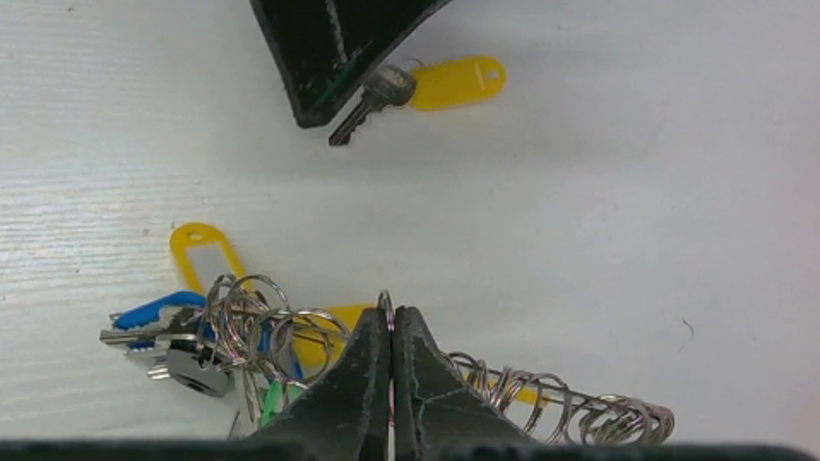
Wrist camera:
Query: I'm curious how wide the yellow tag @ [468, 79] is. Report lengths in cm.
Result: Just about 2.3 cm.
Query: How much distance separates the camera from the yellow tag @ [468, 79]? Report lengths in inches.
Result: 12.6 in.
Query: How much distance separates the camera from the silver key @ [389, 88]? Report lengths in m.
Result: Looks like 0.306 m.
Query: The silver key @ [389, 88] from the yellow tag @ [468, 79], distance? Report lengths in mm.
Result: 41 mm
